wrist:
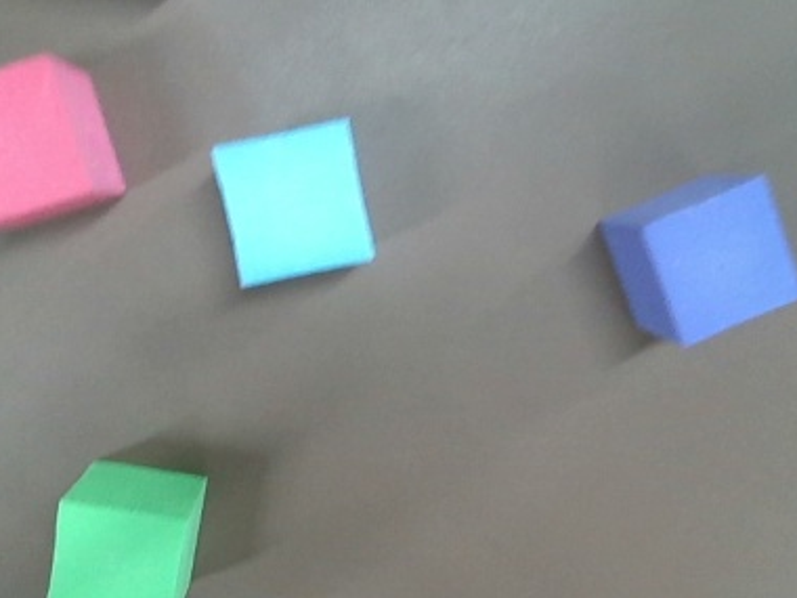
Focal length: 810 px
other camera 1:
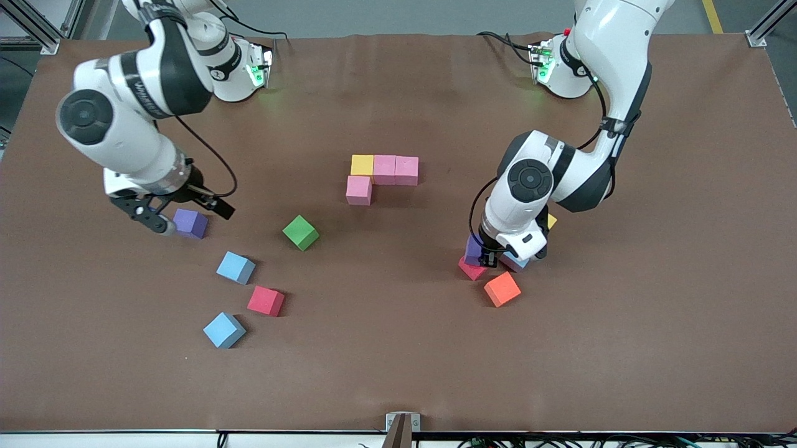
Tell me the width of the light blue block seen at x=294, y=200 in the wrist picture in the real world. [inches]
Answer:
Approximately 2.4 inches.
